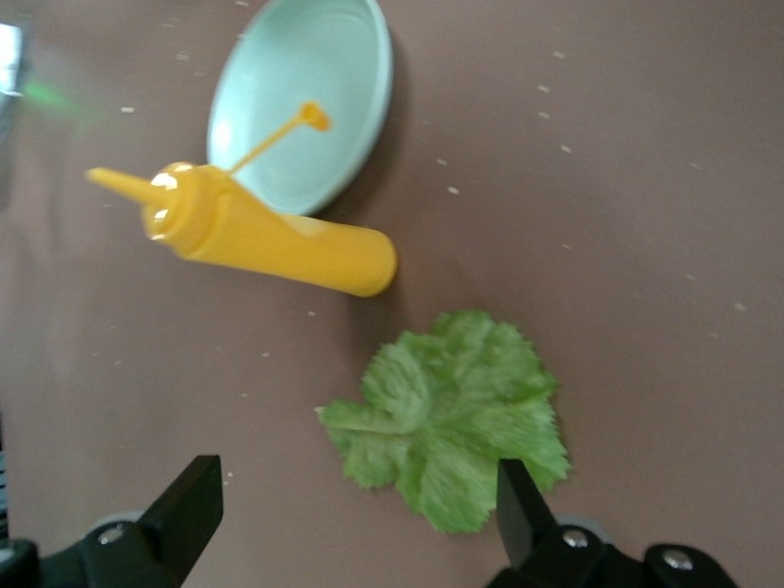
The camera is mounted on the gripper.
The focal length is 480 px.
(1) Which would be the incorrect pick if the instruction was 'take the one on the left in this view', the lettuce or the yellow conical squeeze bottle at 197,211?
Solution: the lettuce
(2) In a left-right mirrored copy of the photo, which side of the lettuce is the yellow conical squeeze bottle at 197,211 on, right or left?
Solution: right
